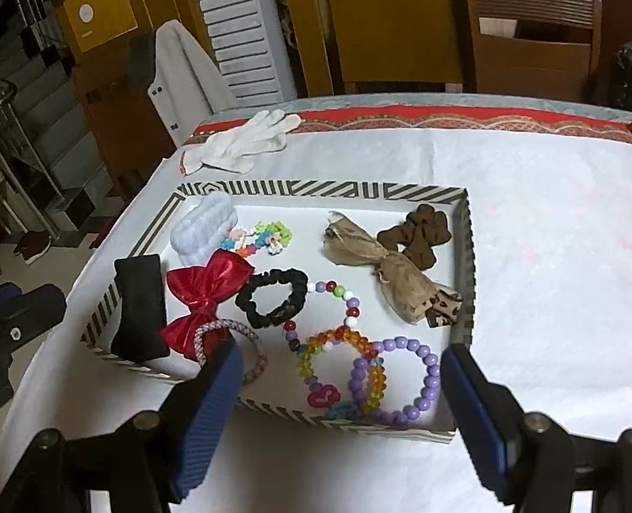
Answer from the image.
what depth is the white glove @ (241, 140) at
Measure in cm.
Answer:
About 51.8 cm
What is the distance between the camera and the black scrunchie? Measure in cm.
Answer:
About 32.3 cm
Find the red bow and give the pixel.
Answer:
(202, 296)
